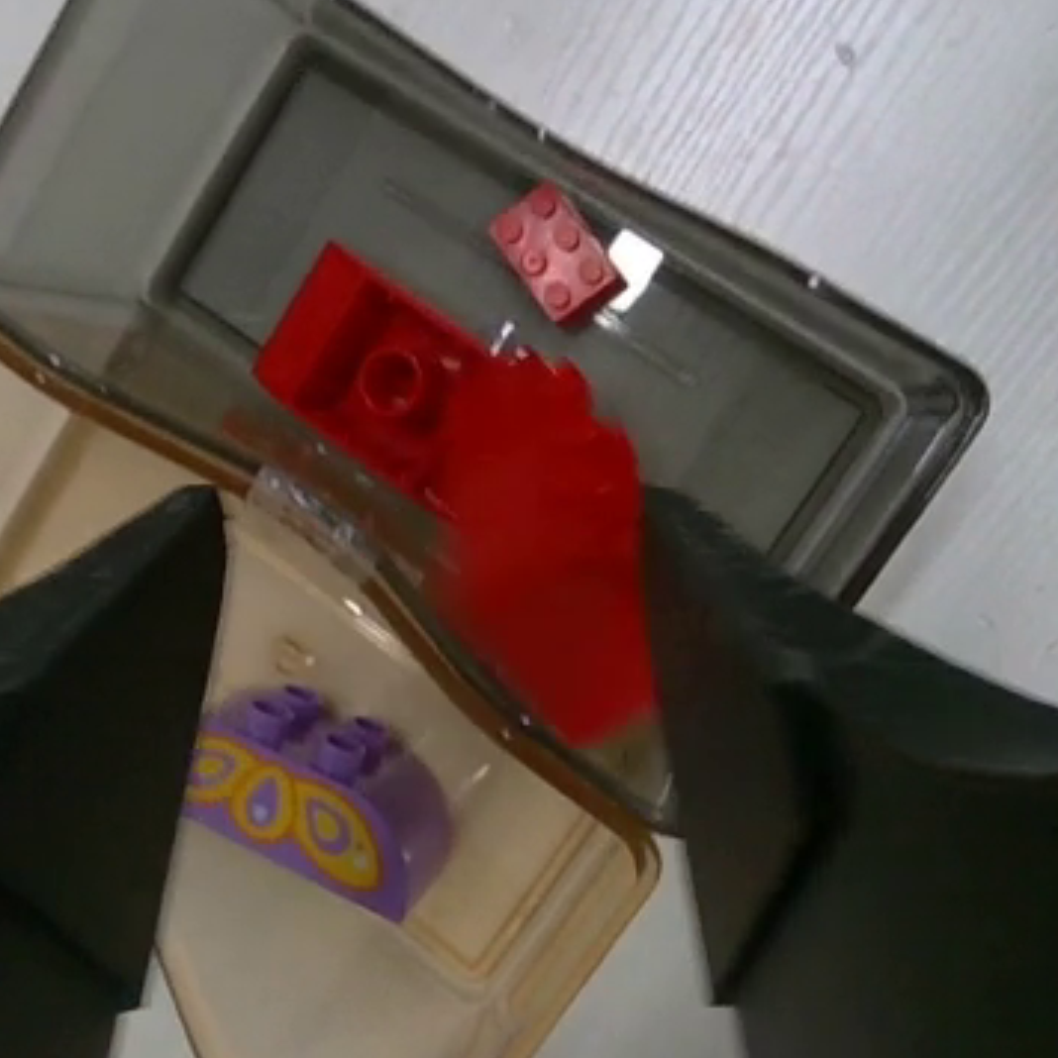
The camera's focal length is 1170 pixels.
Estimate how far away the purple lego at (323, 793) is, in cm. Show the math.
Real size ≈ 3.2 cm
Edge pixels: (288, 865), (362, 716)
Apparent size = √((362 - 288)² + (865 - 716)²) = 166 px
Depth = focal length · real size / apparent size = 1170 · 3.2 / 166 = 22.6 cm
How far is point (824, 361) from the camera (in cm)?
22.2
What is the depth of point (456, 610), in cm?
19.7
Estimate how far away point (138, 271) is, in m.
0.254
